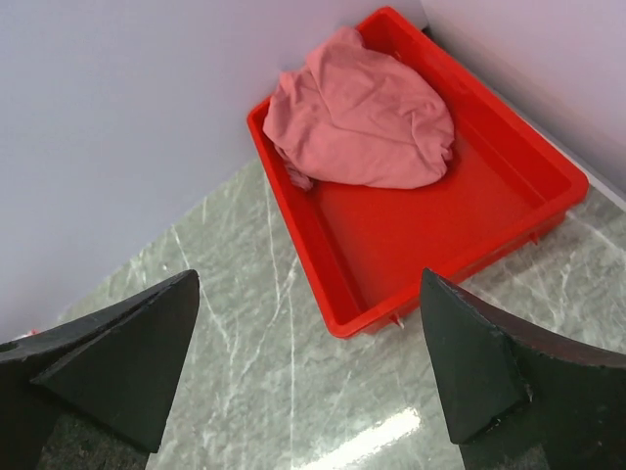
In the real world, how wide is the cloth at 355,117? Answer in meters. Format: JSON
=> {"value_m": 0.243}
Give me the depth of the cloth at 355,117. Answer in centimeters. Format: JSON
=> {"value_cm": 57.3}
